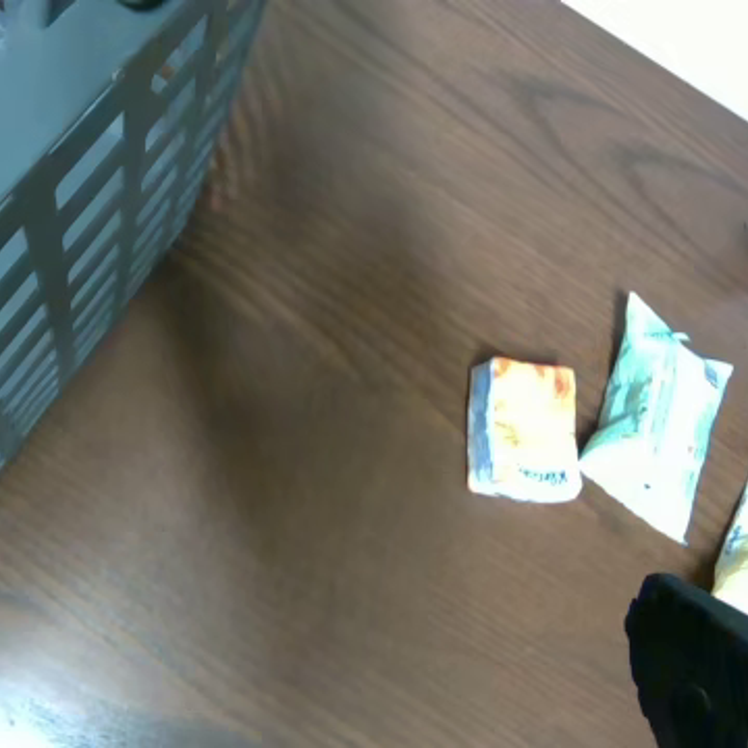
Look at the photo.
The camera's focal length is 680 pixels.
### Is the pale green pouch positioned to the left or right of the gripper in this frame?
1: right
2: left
1

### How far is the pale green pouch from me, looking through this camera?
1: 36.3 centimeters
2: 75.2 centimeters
1

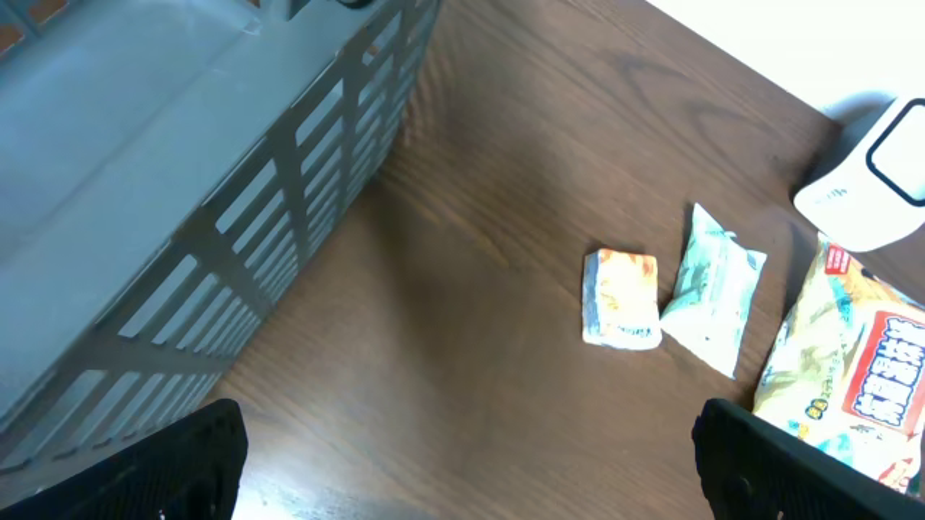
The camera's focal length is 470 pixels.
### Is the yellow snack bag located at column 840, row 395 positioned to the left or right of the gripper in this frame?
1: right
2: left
1

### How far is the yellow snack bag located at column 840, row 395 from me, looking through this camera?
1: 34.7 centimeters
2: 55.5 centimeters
1

